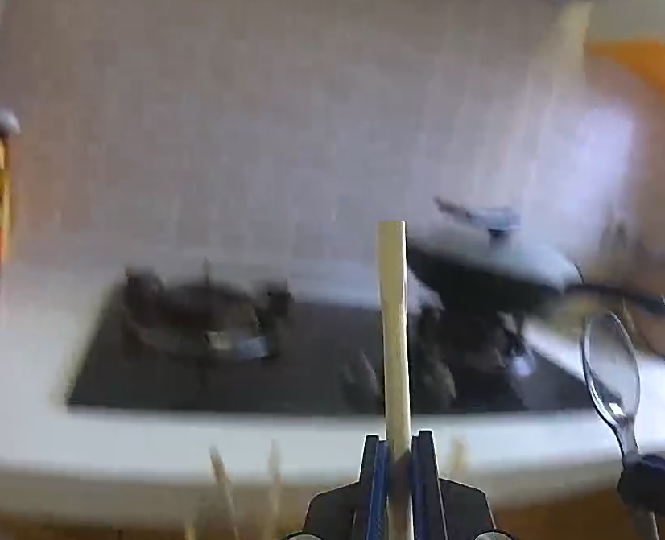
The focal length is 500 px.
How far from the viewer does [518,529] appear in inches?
20.03

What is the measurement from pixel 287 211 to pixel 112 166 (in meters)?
0.345

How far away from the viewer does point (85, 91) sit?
0.781 meters

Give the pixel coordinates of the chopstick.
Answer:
[397,359]

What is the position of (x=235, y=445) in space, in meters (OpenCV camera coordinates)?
(-0.086, 0.147, 0.400)

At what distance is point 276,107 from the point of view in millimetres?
886

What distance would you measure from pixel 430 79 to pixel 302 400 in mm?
725

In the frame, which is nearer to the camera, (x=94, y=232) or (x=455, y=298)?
(x=455, y=298)

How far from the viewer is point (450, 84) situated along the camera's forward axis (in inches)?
37.81

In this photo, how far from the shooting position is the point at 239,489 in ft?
1.183

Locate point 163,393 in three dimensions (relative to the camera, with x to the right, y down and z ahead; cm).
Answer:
(-17.1, 11.8, 46.0)

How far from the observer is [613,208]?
115.3cm

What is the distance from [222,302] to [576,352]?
66.8 centimetres

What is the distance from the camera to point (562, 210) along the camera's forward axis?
110.9 cm

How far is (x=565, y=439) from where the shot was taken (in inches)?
20.03

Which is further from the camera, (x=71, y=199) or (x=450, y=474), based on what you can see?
(x=71, y=199)

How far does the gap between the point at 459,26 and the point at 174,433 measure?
3.051ft

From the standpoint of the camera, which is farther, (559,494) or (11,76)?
(11,76)
